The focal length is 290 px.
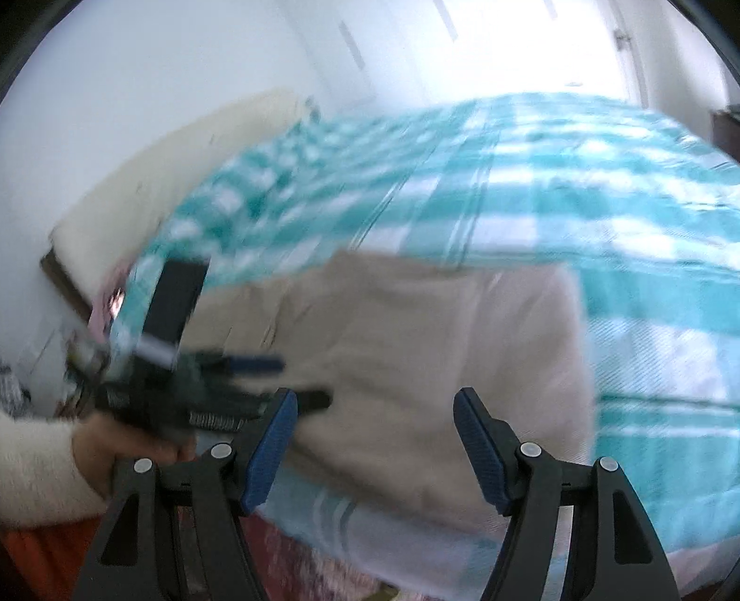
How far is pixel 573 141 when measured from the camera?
427 mm

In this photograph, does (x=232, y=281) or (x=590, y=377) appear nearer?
(x=590, y=377)

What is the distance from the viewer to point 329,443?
166 mm

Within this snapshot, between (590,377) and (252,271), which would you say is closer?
(590,377)

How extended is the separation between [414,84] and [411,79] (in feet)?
0.150

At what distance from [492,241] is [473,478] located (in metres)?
0.254

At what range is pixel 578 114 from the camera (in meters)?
0.572

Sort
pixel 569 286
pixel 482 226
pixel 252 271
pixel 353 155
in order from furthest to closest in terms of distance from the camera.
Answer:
pixel 353 155, pixel 252 271, pixel 482 226, pixel 569 286

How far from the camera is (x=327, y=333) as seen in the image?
10.44 inches

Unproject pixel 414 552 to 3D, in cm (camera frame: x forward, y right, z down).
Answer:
(11.4, 2.5, 14.0)

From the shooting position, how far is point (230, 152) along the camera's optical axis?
1.107 meters

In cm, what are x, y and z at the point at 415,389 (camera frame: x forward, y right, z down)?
(17.6, 2.9, 5.6)

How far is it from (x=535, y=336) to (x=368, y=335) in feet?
0.424

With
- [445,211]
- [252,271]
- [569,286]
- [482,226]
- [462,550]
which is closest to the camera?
[462,550]

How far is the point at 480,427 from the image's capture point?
0.081 metres

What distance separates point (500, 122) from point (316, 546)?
3.250 feet

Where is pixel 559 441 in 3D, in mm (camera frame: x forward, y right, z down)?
(103, 90, 65)

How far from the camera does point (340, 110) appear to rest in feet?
6.885

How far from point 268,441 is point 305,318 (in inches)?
8.85

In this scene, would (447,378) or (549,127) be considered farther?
(549,127)

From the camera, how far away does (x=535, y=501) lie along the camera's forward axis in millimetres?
48

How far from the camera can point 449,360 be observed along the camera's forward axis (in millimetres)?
183

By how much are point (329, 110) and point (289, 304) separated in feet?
7.785
